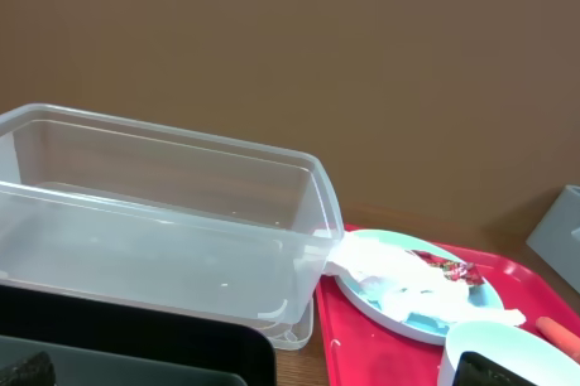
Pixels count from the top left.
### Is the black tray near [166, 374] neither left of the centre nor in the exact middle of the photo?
no

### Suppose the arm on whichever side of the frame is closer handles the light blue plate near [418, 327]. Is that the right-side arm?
yes

